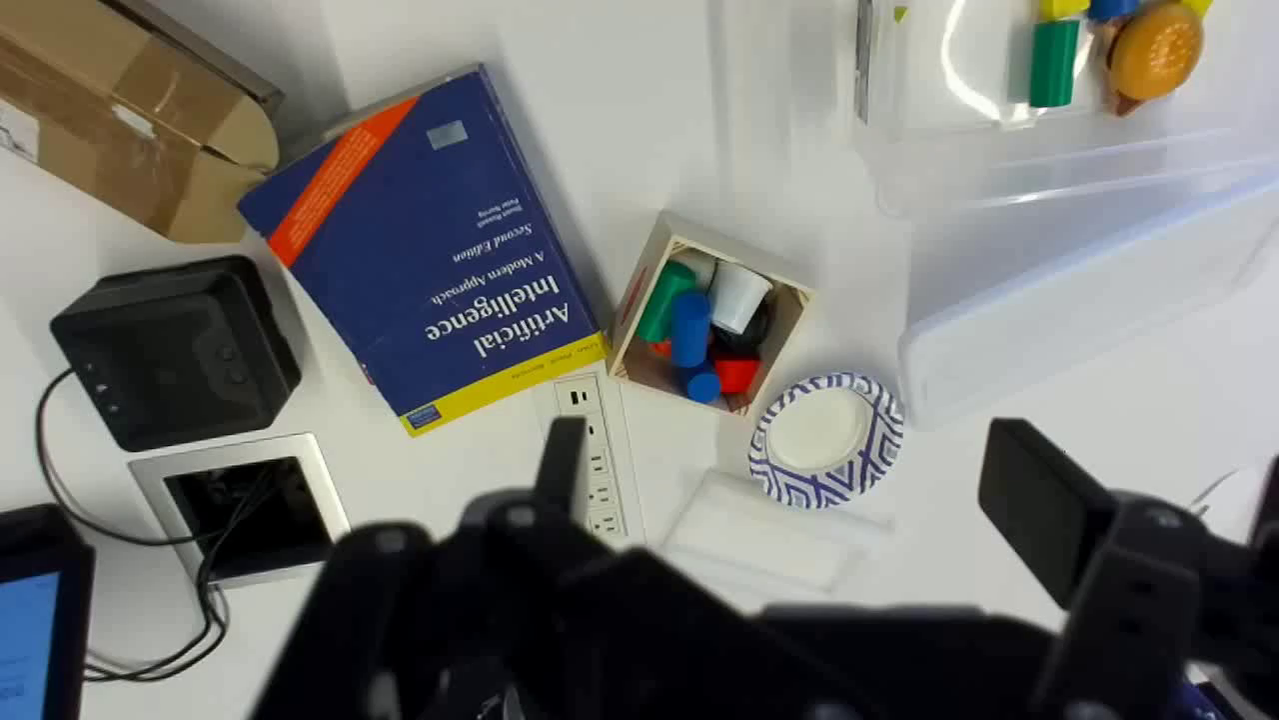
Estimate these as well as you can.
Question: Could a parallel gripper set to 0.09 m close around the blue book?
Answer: No.

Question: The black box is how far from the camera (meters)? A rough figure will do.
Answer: 0.53 m.

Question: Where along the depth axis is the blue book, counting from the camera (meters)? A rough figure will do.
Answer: 0.55 m.

